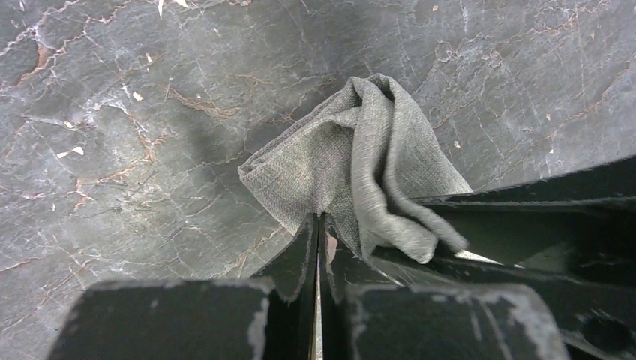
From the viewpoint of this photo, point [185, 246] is 5.9 inches away.
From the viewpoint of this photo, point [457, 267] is 4.1 inches away.
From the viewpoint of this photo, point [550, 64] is 7.8 inches away.
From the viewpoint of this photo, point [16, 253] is 5.1 inches away.
